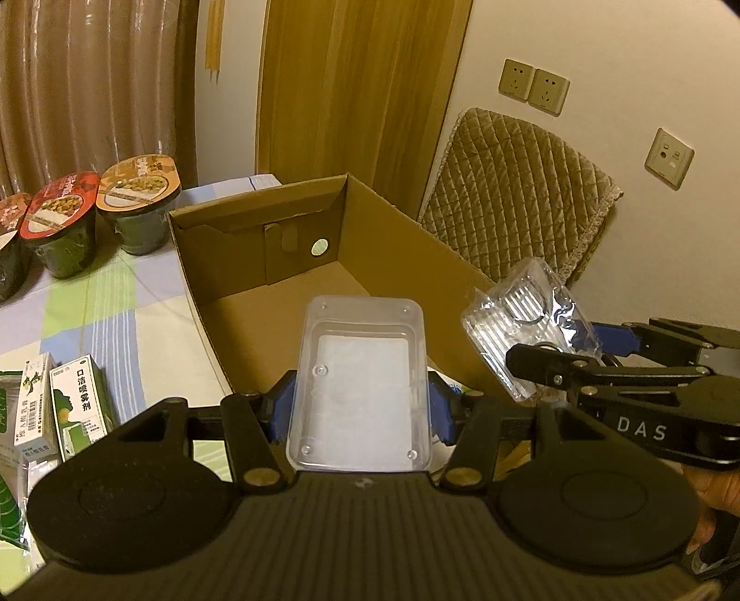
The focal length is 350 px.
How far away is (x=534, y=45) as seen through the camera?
536 mm

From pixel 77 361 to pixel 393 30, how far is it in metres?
0.78

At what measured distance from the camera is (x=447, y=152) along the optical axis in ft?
2.52

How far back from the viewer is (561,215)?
58.3 cm

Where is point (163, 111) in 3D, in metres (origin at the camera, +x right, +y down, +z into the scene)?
(-0.783, -0.719, 1.048)

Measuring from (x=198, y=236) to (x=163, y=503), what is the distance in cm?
31.5

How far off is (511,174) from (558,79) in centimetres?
24.7

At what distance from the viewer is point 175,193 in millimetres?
402

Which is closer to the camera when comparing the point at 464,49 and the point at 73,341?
the point at 73,341

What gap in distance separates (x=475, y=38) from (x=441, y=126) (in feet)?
0.89

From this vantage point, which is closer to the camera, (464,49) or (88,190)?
(88,190)

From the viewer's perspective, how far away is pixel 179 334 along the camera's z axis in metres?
0.34

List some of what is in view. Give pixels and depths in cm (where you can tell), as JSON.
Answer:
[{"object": "open cardboard box", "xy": [259, 259], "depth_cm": 38.5}, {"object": "checked tablecloth", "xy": [102, 319], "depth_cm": 33.0}, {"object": "clear plastic box", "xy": [361, 383]}]

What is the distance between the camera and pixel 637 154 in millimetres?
458

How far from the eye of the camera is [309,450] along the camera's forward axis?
0.12 metres

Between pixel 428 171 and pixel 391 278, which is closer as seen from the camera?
pixel 391 278

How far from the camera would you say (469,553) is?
0.133 ft

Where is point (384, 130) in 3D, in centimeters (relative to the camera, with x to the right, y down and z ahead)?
(5.0, -38.6, 74.6)
